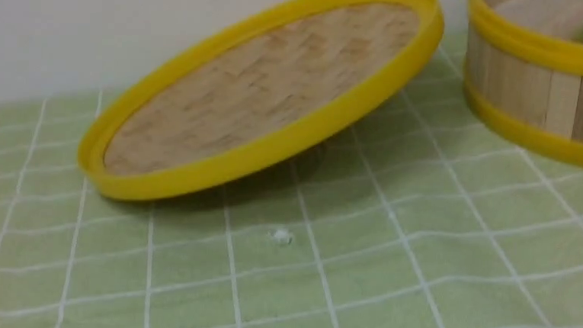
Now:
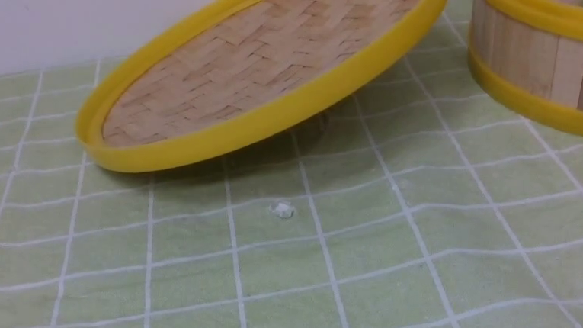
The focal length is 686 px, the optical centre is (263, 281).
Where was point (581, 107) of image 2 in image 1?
[575, 137]
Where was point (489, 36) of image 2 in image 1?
[483, 69]
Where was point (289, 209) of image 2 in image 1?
[288, 236]
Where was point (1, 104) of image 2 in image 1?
[4, 132]
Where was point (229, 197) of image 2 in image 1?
[227, 224]
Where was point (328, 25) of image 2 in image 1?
[326, 57]
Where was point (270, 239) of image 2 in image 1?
[268, 266]
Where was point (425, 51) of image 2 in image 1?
[421, 83]
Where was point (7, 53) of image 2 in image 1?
[11, 83]
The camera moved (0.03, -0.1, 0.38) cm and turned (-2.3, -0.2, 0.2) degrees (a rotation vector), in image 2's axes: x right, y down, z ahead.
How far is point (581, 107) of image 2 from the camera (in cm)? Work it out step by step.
In image 1: (575, 137)
Lens distortion: small
With the camera's turn undone = (575, 137) rotated by (2.3, 0.2, -0.2) degrees = (580, 107)
Disparity in x = 580 − 581 = -1 px, too small to triangulate
Depth by eye ≈ 40.2 cm
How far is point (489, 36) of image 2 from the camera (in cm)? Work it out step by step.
In image 1: (483, 69)
Lens distortion: small
With the camera's turn undone = (483, 69) rotated by (2.3, 0.2, -0.2) degrees = (488, 37)
Disparity in x = 488 − 489 = -1 px, too small to triangulate
Depth by eye ≈ 44.2 cm
